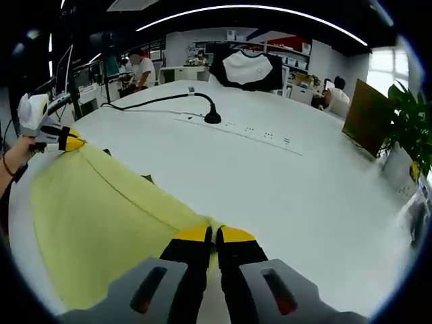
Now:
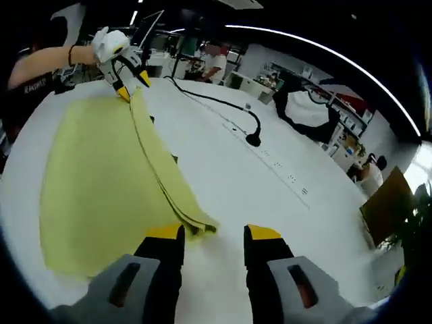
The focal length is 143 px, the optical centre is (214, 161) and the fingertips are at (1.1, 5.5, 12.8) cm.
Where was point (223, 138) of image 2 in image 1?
[182, 132]
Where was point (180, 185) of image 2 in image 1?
[162, 200]
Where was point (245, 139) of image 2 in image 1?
[204, 121]
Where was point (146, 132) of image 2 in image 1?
[106, 168]
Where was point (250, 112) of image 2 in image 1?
[196, 94]
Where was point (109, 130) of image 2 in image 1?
[73, 187]
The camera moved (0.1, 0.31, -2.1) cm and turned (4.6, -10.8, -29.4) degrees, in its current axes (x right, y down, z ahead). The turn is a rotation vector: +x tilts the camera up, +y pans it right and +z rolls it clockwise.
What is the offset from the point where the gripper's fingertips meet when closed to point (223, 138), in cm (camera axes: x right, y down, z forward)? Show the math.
Same point in image 1: (182, 132)
Lens distortion: small
With the camera's turn undone = (182, 132) rotated by (-4.6, 10.8, 29.4) degrees = (223, 139)
Disparity in y = 139 − 138 = 1 px, too small to triangulate
Depth by eye ≈ 29.7 cm
Right of the camera = (x − centre x) × depth / focal length = (223 − 214) × 29.7 / 143 = 1.9 cm
Down from the camera = (y − centre y) × depth / focal length = (138 − 161) × 29.7 / 143 = -4.8 cm
Offset = (right, down, depth) − fingertips = (1.9, -4.8, 29.7) − (1.1, 5.5, 12.8) = (0.8, -10.3, 16.9) cm
Is that point where the fingertips would close? no
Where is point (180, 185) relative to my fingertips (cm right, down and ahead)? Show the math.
Same point in image 1: (162, 200)
Lens distortion: small
With the camera's turn undone = (162, 200) rotated by (-4.6, 10.8, 29.4) degrees = (175, 186)
Disparity in x = 175 − 180 = -5 px, too small to triangulate
Depth by eye ≈ 16.7 cm
Right of the camera ≈ -4.1 cm
Down from the camera ≈ 3.0 cm
Offset = (right, down, depth) − fingertips = (-4.1, 3.0, 16.7) − (1.1, 5.5, 12.8) = (-5.2, -2.5, 3.9) cm
Is that point where the fingertips would close? no
